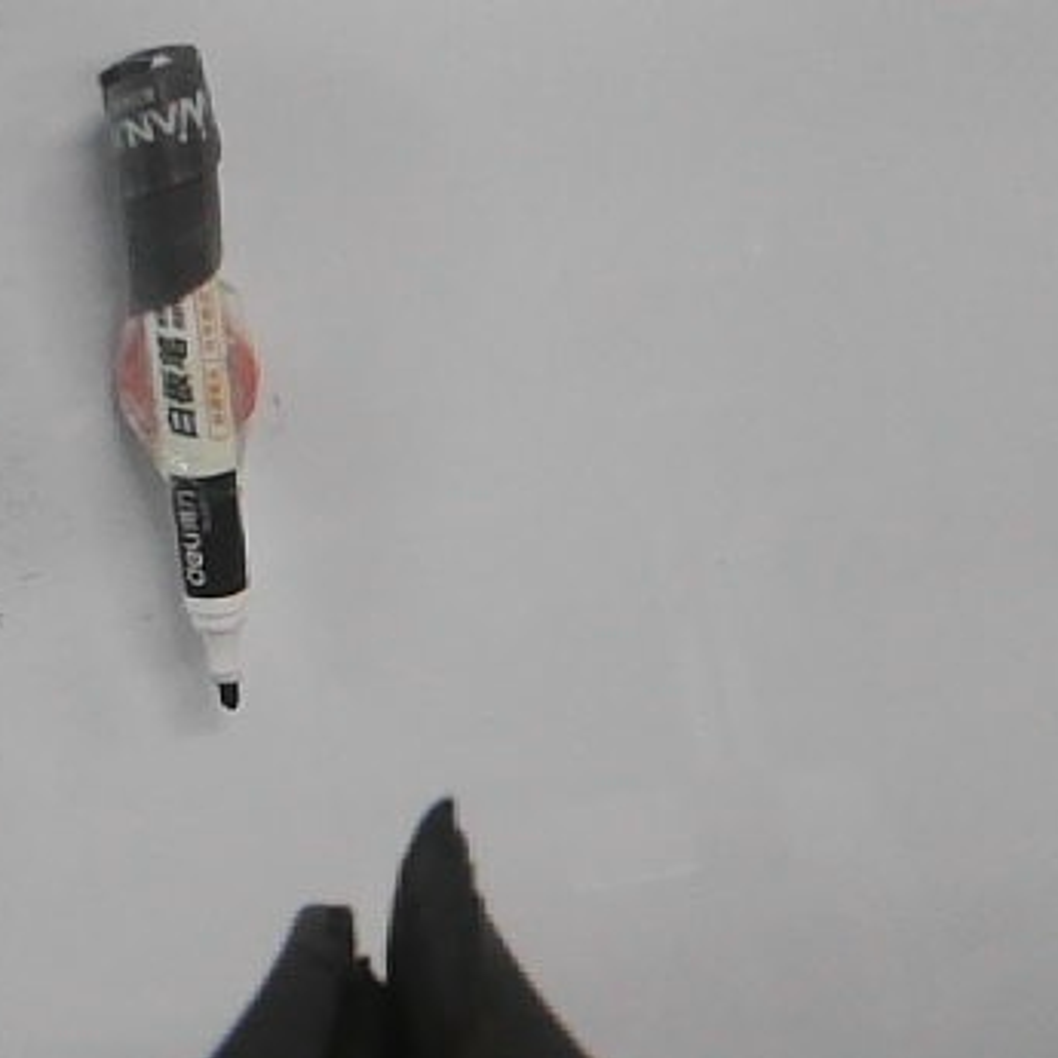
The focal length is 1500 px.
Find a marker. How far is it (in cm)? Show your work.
Position in the image: (185, 369)
Edge pixels: (118, 382), (259, 375)
Size in the image = √((259 - 118)² + (382 - 375)²) = 141 px
True size ≈ 2.9 cm
Depth = focal length × true size / size in the image = 1500 × 2.9 / 141 = 30.9 cm
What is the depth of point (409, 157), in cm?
31.7
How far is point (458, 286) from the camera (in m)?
0.330
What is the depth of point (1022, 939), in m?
0.432
